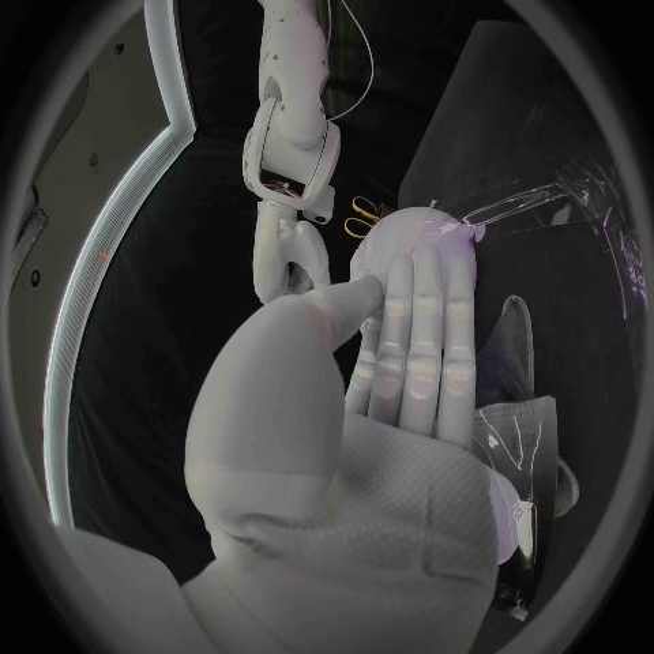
[request] Which is closer to the camera if you compare the surface at (254, 203) and the surface at (483, 324)?
a) the surface at (483, 324)
b) the surface at (254, 203)
[reply] a
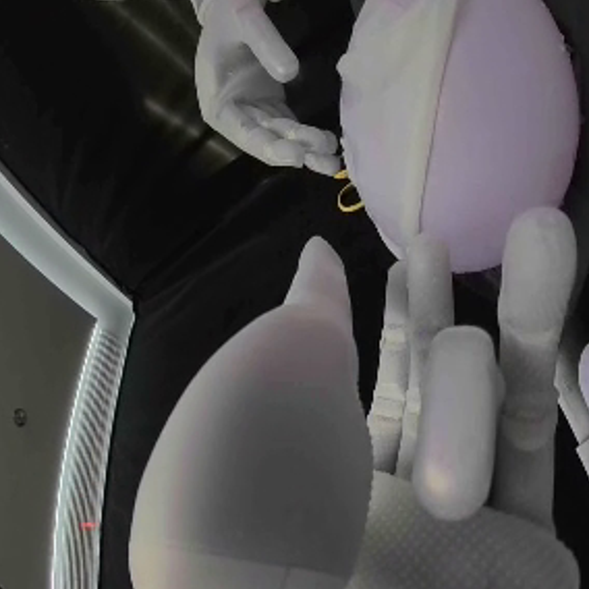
[request] Which is closer to the camera if you compare the surface at (175, 258) and the surface at (328, 108)?
a) the surface at (175, 258)
b) the surface at (328, 108)
[reply] b
